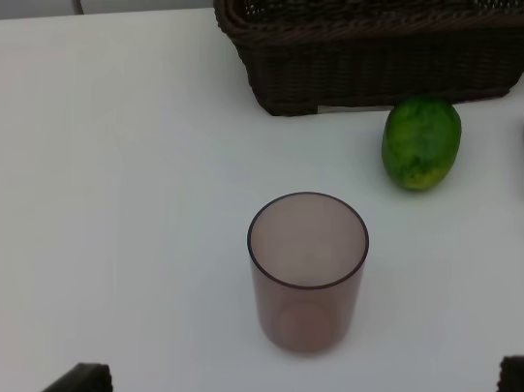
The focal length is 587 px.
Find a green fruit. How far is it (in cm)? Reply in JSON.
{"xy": [420, 142], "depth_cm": 44.8}
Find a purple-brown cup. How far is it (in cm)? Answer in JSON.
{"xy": [309, 272], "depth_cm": 38.9}
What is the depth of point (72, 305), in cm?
43.1
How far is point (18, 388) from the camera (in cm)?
39.4
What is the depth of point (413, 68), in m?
0.51
